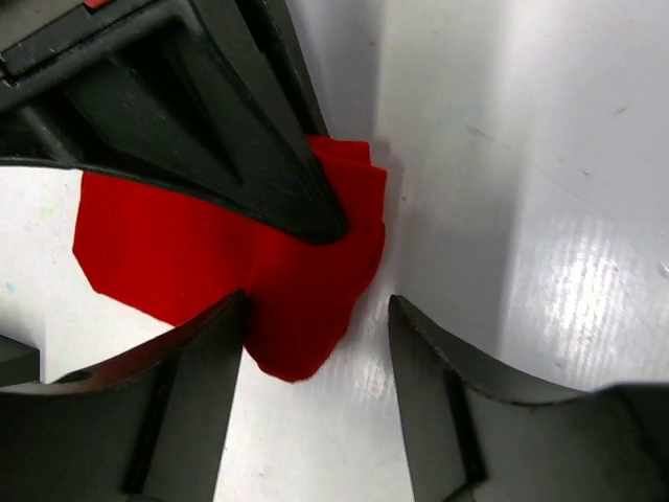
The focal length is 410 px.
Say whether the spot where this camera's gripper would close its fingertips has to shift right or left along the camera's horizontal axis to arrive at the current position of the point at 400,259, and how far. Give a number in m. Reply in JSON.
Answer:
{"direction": "right", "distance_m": 0.031}

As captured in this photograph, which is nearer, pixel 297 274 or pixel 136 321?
pixel 297 274

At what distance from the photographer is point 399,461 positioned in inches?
6.33

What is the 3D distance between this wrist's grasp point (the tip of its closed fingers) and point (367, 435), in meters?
0.061

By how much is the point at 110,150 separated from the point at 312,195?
6.1cm

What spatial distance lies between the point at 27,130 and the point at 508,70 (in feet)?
0.467

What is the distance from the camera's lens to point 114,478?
0.214ft

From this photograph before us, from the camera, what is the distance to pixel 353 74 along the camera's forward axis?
0.147m

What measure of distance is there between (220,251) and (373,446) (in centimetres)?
10.1

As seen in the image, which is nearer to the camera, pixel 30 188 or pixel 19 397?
pixel 19 397

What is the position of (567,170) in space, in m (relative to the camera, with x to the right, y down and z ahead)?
(0.074, -0.026, 0.128)

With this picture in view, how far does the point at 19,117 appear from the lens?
0.106 meters

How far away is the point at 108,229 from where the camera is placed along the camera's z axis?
0.193m

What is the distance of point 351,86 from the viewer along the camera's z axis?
5.84 inches

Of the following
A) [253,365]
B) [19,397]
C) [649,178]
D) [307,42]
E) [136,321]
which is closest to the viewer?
[19,397]

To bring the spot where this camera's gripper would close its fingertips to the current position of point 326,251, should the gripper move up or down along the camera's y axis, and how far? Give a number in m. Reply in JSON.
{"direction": "up", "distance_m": 0.018}

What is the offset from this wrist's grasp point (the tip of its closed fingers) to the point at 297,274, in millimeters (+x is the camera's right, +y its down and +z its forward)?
(-6, -10, -7)

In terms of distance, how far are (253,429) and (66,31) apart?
16.2 cm

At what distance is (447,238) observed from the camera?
0.143 meters

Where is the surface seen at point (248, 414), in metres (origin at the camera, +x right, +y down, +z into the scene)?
(-0.038, 0.073, 0.184)

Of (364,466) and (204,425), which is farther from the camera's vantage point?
(364,466)

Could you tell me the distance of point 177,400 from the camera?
0.084 meters

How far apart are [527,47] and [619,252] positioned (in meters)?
0.070

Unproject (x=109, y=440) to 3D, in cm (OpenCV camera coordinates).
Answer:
(-3.3, 2.7, 5.9)

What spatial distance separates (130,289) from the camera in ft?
0.635

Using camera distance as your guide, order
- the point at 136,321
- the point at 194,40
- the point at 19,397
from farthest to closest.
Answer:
1. the point at 136,321
2. the point at 194,40
3. the point at 19,397

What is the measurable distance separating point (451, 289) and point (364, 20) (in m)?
0.100
